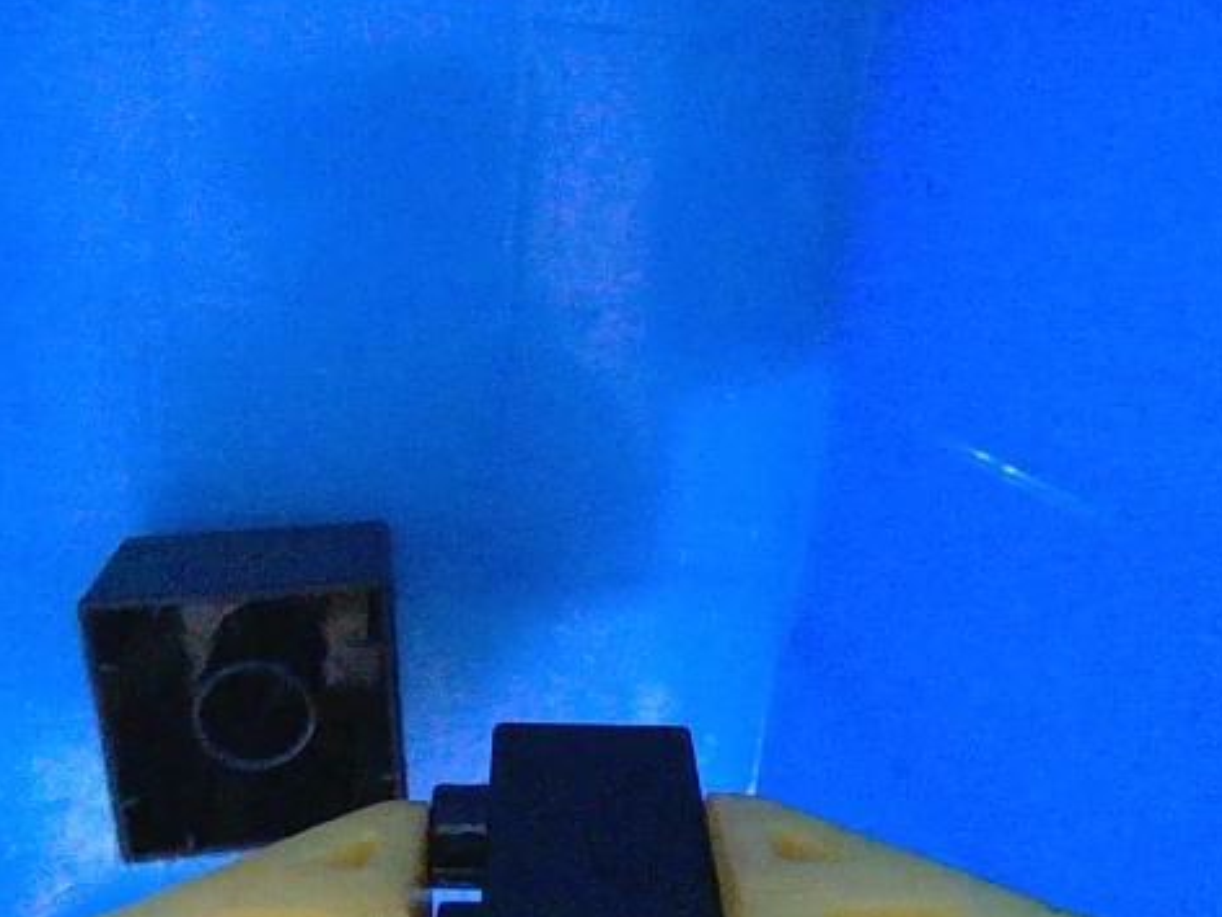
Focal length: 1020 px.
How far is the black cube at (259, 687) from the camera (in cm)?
10.8
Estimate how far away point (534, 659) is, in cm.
13.7
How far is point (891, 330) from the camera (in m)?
0.12
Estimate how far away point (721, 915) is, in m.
0.07
